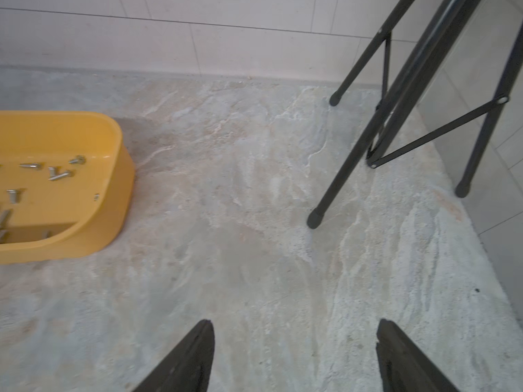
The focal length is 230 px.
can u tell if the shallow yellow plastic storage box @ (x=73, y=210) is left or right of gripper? left
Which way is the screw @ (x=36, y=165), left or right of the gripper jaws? left
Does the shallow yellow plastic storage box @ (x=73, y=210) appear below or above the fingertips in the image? above
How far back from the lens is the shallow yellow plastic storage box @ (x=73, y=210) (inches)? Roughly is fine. 11 in
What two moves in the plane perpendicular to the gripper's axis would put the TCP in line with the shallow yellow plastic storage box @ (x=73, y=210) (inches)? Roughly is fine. left by 11 in, down by 2 in
